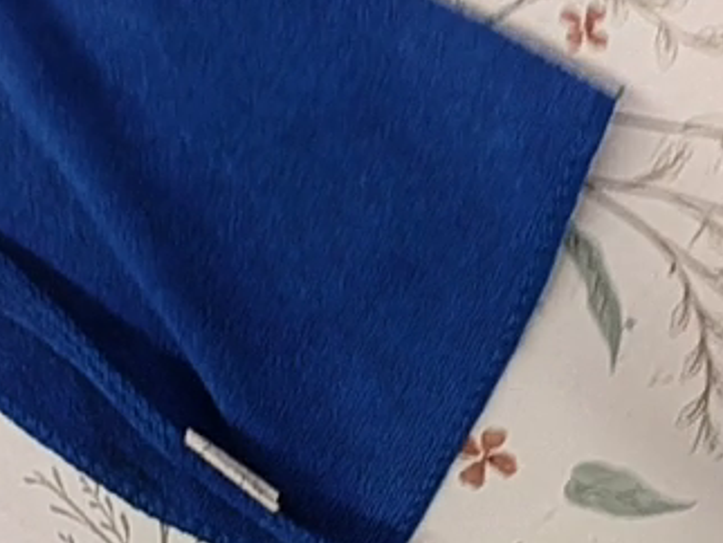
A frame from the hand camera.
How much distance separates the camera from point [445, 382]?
170 millimeters.

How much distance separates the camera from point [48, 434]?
183 millimeters.

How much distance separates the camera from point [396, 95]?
170 millimeters.

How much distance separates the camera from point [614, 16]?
166 millimeters.

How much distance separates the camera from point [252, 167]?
173 millimeters.

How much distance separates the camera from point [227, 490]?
176 millimeters.

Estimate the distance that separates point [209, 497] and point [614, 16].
Best guess: 149 millimeters.

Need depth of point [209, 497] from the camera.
The depth is 177 millimeters.

